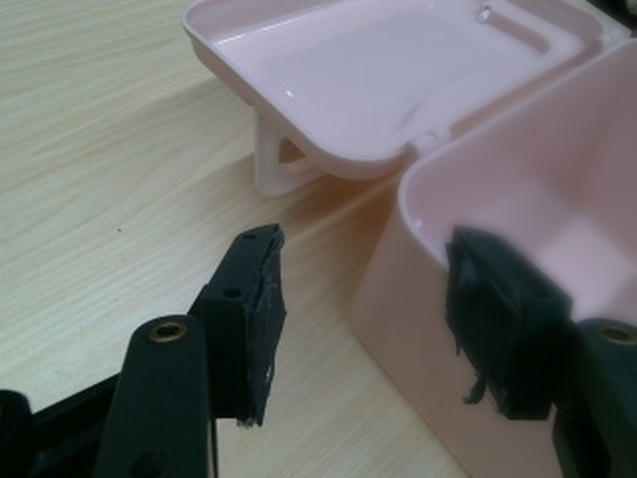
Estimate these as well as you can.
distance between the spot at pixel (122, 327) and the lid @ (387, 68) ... 213 mm
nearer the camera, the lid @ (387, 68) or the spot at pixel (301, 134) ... the spot at pixel (301, 134)
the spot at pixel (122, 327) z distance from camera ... 247 mm
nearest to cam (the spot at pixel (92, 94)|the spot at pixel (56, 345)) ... the spot at pixel (56, 345)
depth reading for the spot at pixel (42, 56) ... 342 mm
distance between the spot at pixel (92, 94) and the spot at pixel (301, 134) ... 223 mm
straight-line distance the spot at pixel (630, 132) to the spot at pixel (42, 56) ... 429 mm
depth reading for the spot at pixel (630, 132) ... 267 mm
